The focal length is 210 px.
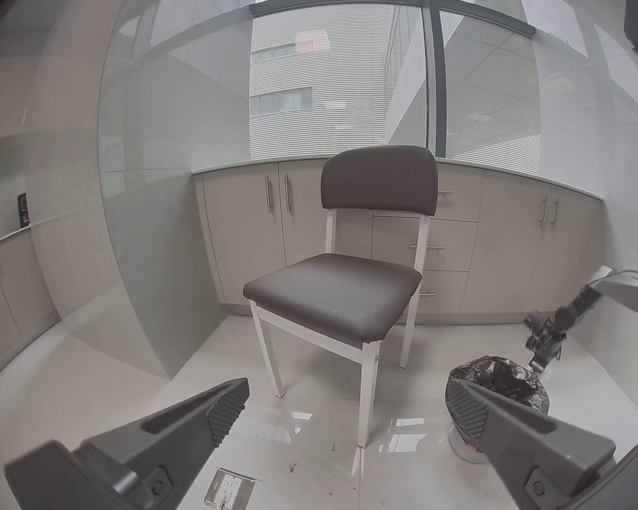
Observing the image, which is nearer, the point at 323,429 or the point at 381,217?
the point at 323,429

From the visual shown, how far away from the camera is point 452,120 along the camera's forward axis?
100.8 cm

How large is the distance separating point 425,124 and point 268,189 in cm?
100.4

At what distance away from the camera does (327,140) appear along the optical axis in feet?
4.091

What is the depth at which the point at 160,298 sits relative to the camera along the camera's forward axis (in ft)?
2.390

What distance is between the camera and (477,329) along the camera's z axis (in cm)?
90.7

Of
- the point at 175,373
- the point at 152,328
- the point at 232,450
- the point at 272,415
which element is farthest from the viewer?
the point at 175,373

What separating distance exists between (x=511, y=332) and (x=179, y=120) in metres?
1.881

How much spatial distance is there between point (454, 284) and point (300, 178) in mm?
807

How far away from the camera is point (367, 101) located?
1.123 m

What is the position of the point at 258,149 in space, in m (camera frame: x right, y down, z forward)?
(-0.412, -0.704, 1.359)

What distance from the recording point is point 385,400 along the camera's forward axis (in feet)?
2.018

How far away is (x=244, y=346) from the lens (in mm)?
936

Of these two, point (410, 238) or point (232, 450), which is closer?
point (232, 450)

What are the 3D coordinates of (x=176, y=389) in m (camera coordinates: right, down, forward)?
(-0.586, 0.515, 0.680)

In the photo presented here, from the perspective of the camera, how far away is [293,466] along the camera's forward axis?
424mm

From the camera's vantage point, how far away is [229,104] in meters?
1.075

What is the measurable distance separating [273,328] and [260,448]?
627mm

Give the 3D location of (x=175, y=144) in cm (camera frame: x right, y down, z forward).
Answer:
(-59.5, -46.2, 75.7)

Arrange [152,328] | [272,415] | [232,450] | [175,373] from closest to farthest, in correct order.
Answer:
1. [232,450]
2. [272,415]
3. [152,328]
4. [175,373]

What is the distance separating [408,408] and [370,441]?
180 mm

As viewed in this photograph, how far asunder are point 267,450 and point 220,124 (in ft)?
4.692

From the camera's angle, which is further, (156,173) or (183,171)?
(183,171)
